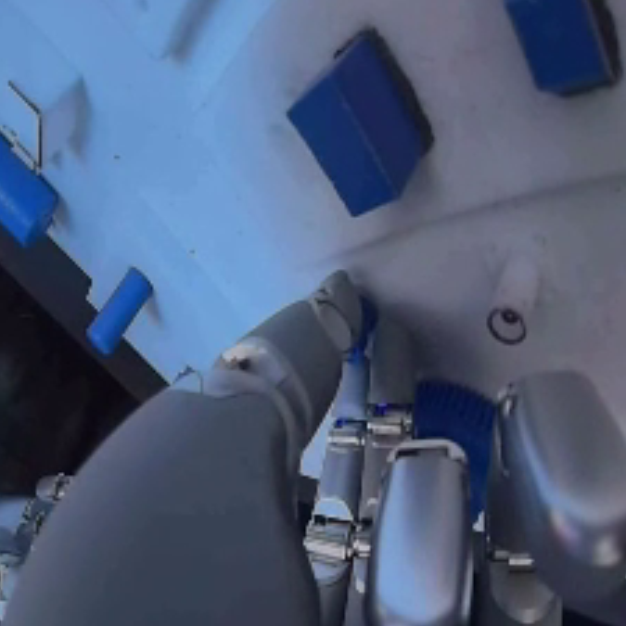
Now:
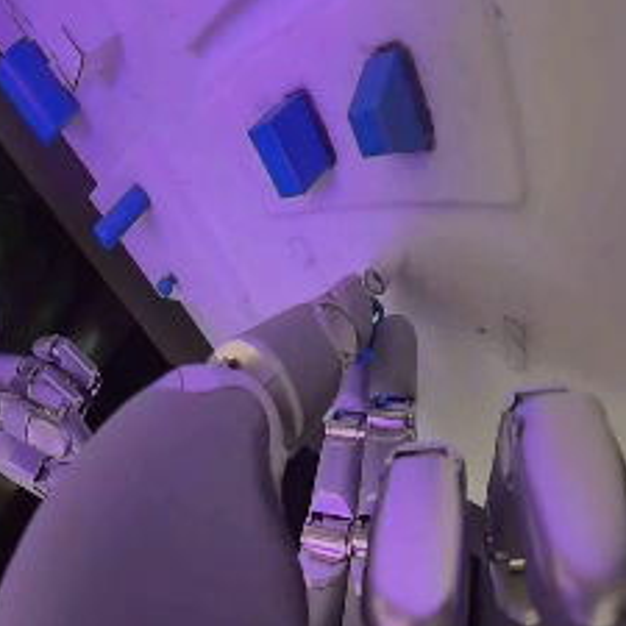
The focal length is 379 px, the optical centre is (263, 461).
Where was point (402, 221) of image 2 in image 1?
[539, 223]
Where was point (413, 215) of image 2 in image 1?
[559, 210]
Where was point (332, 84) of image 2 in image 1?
[423, 5]
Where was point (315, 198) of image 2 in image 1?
[402, 210]
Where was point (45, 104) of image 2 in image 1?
[17, 197]
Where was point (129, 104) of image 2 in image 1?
[108, 168]
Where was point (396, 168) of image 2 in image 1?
[544, 129]
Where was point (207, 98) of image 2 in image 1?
[206, 111]
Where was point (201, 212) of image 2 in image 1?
[218, 285]
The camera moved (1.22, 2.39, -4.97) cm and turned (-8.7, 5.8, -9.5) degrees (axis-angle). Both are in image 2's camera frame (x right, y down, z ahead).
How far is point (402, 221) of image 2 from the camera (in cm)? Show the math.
Match in image 1: (539, 223)
Lens distortion: too large to triangulate
Estimated depth: about 11.0 cm
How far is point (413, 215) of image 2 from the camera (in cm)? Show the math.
Match in image 1: (559, 210)
Lens distortion: too large to triangulate
Estimated depth: about 10.4 cm
